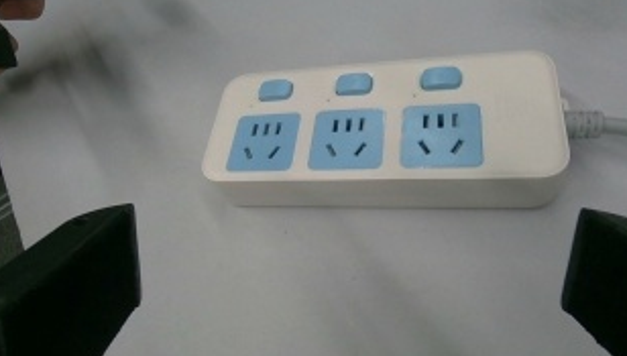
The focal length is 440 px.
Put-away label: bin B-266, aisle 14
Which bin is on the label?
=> B-266
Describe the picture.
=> A white power strip with light blue sockets and switches lies on a pale surface, with dark gripper fingers at the edges.
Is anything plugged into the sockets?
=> No, they're all empty.
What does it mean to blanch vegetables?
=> Boil briefly, then chill in ice water.
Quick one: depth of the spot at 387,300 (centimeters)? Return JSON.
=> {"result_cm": 19.5}
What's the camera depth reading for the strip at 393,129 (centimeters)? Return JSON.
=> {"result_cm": 20.5}
